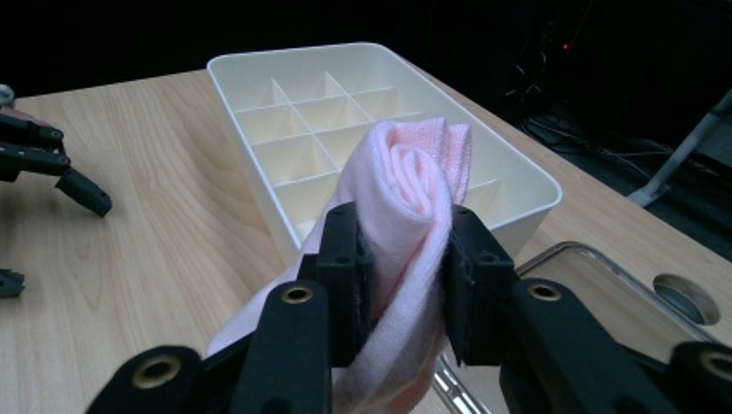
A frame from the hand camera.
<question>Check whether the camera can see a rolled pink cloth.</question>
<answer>Yes</answer>
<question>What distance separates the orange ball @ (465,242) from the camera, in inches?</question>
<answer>I can't spot any orange ball.</answer>
